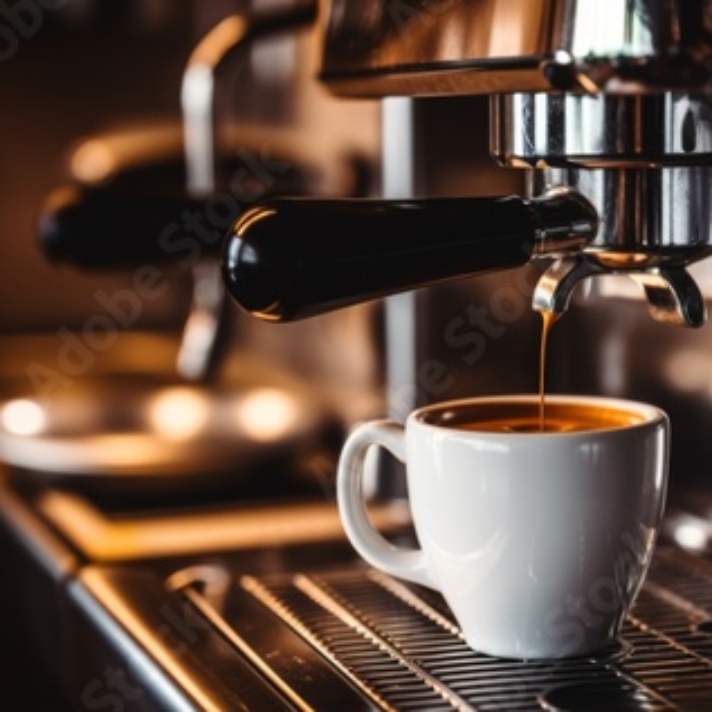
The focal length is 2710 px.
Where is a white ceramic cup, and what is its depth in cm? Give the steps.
Position in the image: (522, 519)
Edge pixels: (340, 493), (654, 542)
Apparent size = sqrt((654 - 340)^2 + (542 - 493)^2) = 318 px
True size: about 8.5 cm
Depth = focal length * true size / apparent size = 2710 * 8.5 / 318 = 72.4 cm
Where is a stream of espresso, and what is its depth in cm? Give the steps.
Position in the image: (542, 362)
Edge pixels: (540, 430), (546, 311)
Apparent size = sqrt((546 - 540)^2 + (430 - 311)^2) = 119 px
True size: about 3.2 cm
Depth = focal length * true size / apparent size = 2710 * 3.2 / 119 = 72.9 cm
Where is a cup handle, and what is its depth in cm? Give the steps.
Position in the image: (358, 504)
Edge pixels: (358, 427), (391, 573)
Apparent size = sqrt((391 - 358)^2 + (573 - 427)^2) = 150 px
True size: about 4.2 cm
Depth = focal length * true size / apparent size = 2710 * 4.2 / 150 = 75.9 cm
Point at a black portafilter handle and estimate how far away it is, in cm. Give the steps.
Position in the image: (389, 248)
Edge pixels: (223, 270), (596, 216)
Apparent size = sqrt((596 - 223)^2 + (270 - 216)^2) = 377 px
True size: about 9.3 cm
Depth = focal length * true size / apparent size = 2710 * 9.3 / 377 = 66.9 cm
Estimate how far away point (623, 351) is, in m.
0.910
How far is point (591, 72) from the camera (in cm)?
66.8
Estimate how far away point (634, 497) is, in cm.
72.5
